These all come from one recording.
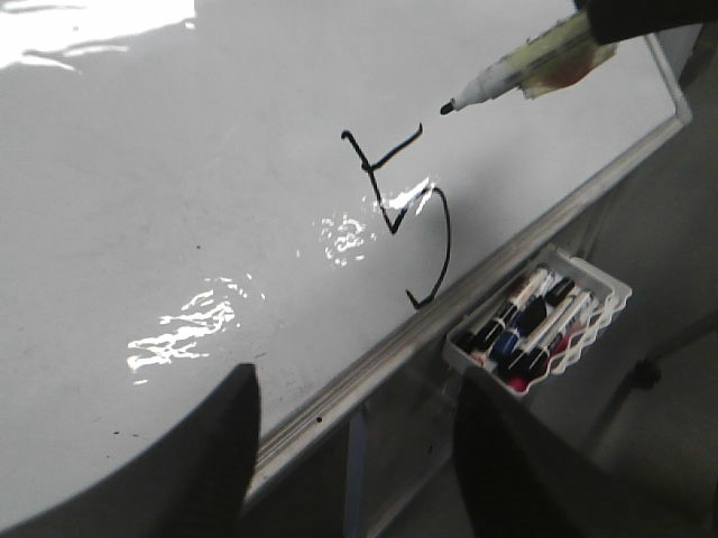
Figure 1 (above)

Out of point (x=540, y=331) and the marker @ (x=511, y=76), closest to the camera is the marker @ (x=511, y=76).
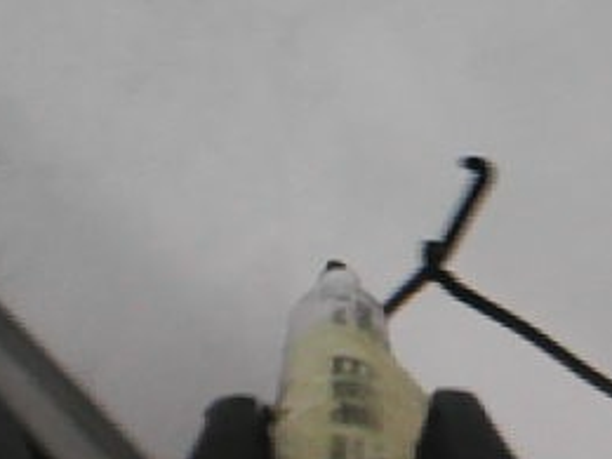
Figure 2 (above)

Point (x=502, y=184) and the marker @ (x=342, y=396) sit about 13cm from each other.
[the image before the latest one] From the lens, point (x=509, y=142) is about 42cm away.
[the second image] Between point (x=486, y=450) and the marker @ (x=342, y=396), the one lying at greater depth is the marker @ (x=342, y=396).
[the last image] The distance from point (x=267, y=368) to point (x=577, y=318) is 8cm.
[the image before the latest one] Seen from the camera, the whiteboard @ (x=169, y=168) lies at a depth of 27cm.
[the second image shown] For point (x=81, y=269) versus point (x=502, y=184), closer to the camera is point (x=502, y=184).
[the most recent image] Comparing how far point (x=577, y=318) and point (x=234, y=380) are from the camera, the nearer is point (x=577, y=318).
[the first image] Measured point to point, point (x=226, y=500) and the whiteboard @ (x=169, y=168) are 22cm apart.
